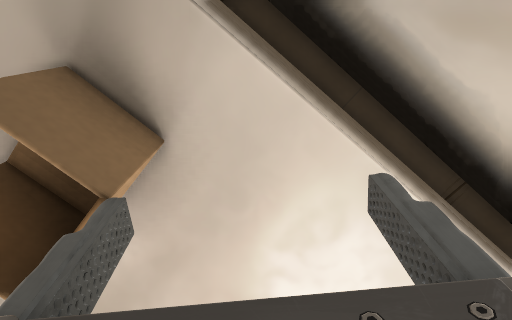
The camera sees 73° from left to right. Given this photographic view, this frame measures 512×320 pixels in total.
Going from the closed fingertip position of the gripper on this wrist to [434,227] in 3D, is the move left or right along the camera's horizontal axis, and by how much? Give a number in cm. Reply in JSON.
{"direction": "right", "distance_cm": 6.2}

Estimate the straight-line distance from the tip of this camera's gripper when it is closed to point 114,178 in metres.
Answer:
0.069

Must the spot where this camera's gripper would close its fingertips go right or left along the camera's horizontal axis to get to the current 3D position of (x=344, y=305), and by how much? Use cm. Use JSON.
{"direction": "right", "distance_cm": 2.1}

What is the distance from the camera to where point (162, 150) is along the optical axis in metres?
0.247

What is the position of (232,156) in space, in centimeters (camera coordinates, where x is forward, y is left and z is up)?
(24.6, 1.7, 0.2)

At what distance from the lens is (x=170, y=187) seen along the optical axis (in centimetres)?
25.7

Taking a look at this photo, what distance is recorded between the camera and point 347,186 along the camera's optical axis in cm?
25.0

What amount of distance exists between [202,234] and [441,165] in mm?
1126

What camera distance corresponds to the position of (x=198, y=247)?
0.274 metres

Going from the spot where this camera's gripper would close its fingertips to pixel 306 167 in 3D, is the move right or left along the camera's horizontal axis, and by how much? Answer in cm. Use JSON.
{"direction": "right", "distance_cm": 3.9}

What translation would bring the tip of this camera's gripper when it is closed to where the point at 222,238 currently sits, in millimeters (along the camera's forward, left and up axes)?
(108, 23, -40)

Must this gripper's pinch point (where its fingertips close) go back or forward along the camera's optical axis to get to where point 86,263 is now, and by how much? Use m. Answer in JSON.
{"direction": "back", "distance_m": 0.043}

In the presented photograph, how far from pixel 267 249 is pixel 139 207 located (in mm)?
104

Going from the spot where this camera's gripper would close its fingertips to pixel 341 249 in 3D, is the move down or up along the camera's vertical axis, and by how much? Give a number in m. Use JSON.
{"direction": "down", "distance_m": 0.049}

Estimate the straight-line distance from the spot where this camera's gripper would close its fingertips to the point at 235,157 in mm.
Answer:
87

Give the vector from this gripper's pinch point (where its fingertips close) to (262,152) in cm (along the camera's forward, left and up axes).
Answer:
(8.1, -0.8, 2.6)

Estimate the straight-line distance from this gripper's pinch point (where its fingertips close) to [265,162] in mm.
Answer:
87

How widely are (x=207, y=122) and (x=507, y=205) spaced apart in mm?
735

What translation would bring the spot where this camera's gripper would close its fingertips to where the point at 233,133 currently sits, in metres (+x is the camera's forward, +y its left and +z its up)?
(0.077, 0.012, 0.039)

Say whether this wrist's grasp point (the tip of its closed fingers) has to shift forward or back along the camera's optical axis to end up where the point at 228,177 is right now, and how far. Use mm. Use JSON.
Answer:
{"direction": "forward", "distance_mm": 89}
